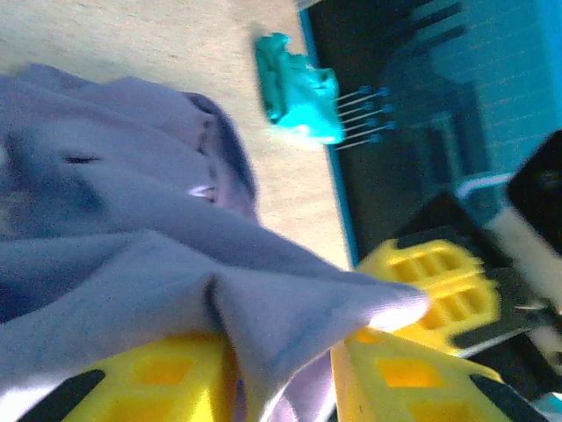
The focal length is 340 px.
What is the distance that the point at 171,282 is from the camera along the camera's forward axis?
8.3cm

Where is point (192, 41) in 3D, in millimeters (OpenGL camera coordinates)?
(-114, 218, -439)

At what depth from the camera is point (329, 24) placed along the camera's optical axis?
0.78m

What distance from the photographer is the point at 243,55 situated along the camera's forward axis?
0.53 metres

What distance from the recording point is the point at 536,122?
597mm

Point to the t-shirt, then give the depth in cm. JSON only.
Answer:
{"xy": [263, 299], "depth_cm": 7.9}

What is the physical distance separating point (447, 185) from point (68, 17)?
66.0 centimetres

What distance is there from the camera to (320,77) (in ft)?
2.21

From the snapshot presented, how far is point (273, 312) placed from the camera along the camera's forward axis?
0.252 ft

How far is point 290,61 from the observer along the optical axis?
565mm

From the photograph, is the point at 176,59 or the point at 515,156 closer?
the point at 176,59

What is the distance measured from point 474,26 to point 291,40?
0.35 m

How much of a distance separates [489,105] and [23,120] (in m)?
0.71

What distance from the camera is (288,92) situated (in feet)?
1.76

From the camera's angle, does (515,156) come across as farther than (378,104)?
No

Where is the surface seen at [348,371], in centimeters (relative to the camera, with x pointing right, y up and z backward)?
(1.5, -3.6, -7.6)

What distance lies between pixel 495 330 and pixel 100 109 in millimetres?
291

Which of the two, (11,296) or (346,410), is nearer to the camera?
(346,410)
